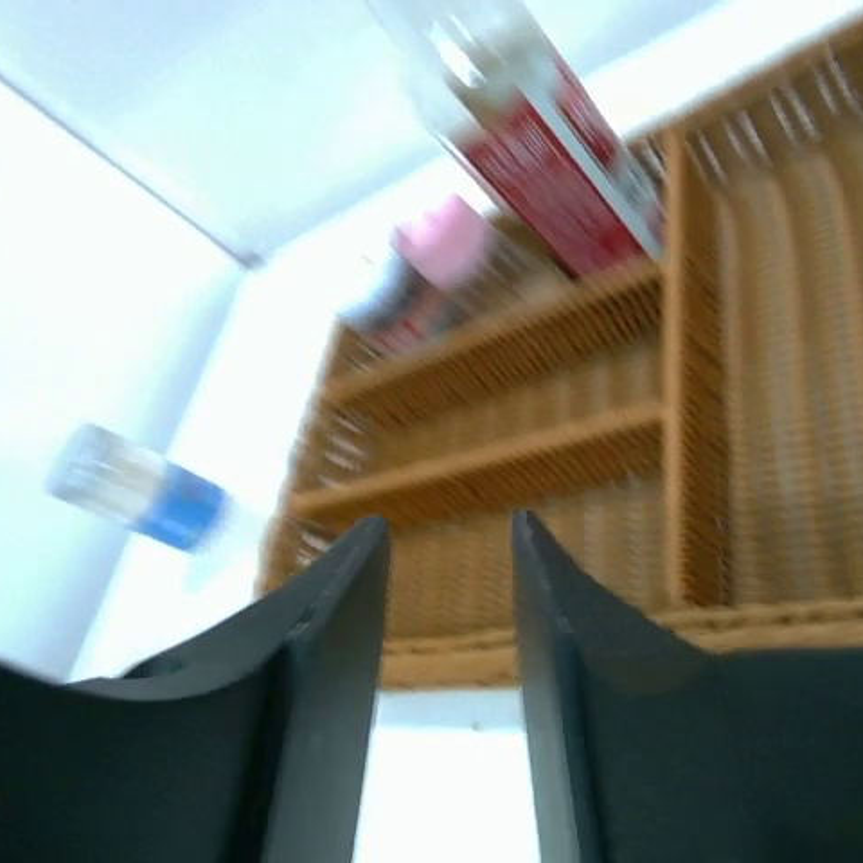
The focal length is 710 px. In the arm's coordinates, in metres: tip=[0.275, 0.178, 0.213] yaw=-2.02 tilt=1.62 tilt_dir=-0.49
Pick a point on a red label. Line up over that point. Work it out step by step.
Red label: at (524, 160)
Where the gripper would land: (787, 752)
Error right in the image ≈ 0.011 m (measured parallel to the ground, though from here the point appears left of the landing spot)
Error up in the image ≈ 0.206 m
Image right, in the arm's axes = (cos(yaw), sin(yaw)) = (cos(-2.02), sin(-2.02)) = (-0.434, -0.901)
Image up, in the arm's axes = (-sin(yaw), cos(yaw)) = (0.901, -0.434)
Move = error right · image right + error up · image up = 0.011 · (-0.434, -0.901) + 0.206 · (0.901, -0.434) = (0.181, -0.099) m
Goal = tip + move = (0.275, 0.178) + (0.181, -0.099) = (0.456, 0.079) m
Length of the move = √(0.181² + (-0.099)²) = 0.206 m
Lined up before moving (within 0.02 m)? 0.206 ≥ 0.02, so no
